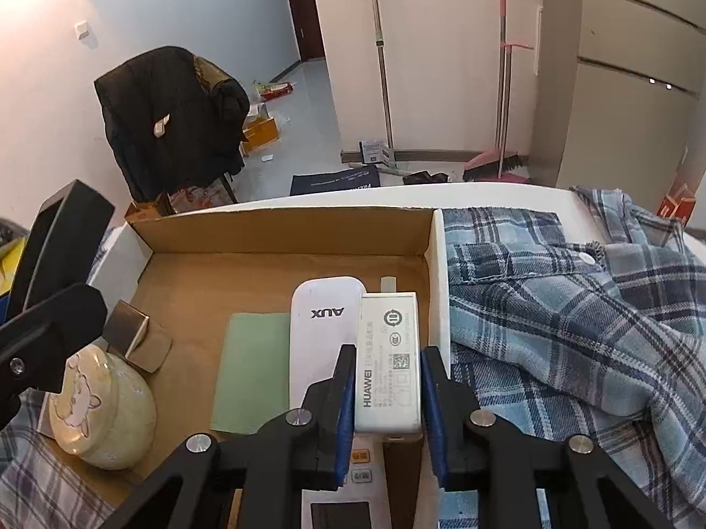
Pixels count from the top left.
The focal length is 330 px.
Q: After exchanging the two side halves of this picture, would the right half contain the small brown block at pixel <129, 331>?
A: yes
Q: Which way, rightward or leftward in the camera's view, must the white huawei adapter be slid to knock into the small brown block at pixel <129, 331>?
A: leftward
